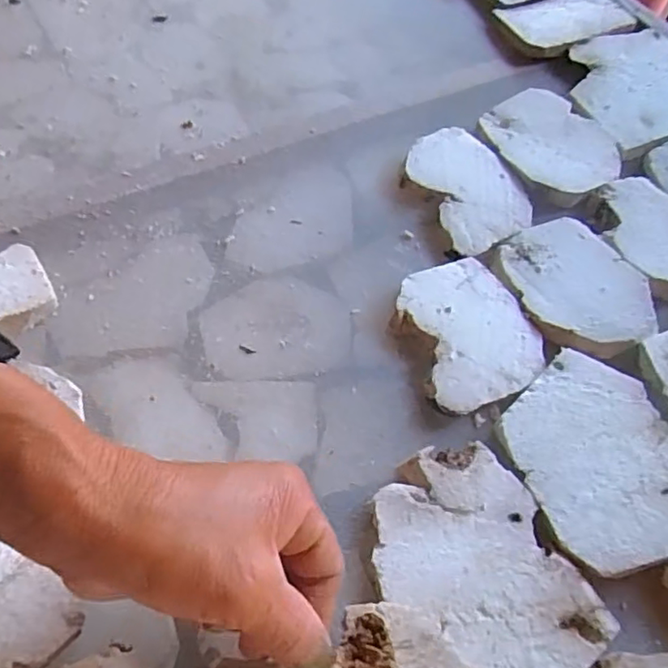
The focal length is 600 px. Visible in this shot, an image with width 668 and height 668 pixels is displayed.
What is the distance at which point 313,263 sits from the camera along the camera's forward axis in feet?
1.38

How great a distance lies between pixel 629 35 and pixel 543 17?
0.07 meters

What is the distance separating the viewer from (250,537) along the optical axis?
0.21 metres

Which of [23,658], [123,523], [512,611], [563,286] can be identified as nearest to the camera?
[123,523]

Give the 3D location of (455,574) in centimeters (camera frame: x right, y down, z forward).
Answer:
(5.7, 11.2, 27.8)

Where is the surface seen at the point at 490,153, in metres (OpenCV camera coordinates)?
(0.113, -0.131, 0.432)

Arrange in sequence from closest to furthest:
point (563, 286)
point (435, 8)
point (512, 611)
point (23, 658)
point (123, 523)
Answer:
point (123, 523) → point (23, 658) → point (512, 611) → point (563, 286) → point (435, 8)

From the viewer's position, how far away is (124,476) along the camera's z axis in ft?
0.67

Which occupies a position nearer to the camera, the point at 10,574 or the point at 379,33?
the point at 10,574

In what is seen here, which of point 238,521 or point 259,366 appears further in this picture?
point 259,366

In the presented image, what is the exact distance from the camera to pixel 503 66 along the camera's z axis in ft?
1.62

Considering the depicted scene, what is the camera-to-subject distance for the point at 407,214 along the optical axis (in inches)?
16.43

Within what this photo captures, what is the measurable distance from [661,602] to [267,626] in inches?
7.75

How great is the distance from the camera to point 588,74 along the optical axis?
47.6 cm

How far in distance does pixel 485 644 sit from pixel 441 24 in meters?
0.49

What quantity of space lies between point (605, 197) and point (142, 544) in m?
0.38

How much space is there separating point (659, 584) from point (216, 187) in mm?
358

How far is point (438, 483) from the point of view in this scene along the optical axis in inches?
11.88

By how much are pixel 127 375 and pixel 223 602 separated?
0.653 feet

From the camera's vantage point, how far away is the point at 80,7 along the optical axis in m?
0.52

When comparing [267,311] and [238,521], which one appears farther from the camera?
[267,311]

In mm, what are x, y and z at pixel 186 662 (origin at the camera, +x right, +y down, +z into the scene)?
(-73, 162, 293)

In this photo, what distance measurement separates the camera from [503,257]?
1.288 ft
